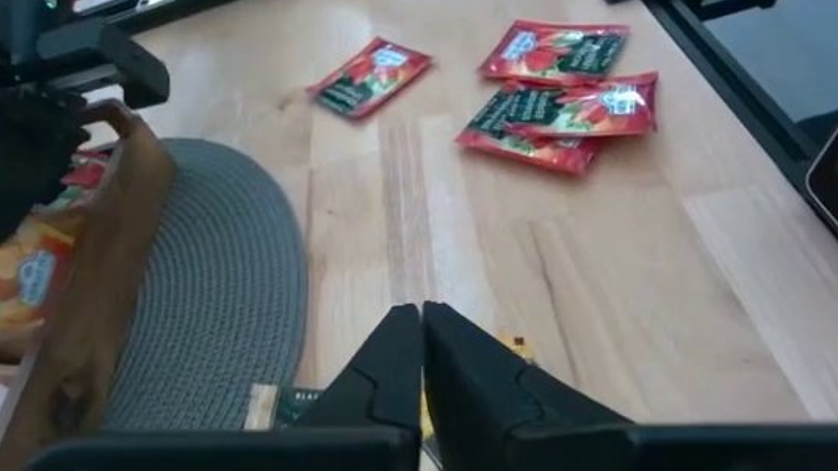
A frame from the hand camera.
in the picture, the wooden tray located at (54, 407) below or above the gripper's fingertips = below
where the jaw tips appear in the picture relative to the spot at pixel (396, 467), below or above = above
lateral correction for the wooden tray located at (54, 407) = left
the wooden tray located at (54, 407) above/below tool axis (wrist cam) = 9.7 centimetres down
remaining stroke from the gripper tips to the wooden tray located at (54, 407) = 8.6 centimetres
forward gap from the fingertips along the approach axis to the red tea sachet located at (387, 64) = 28.5 centimetres
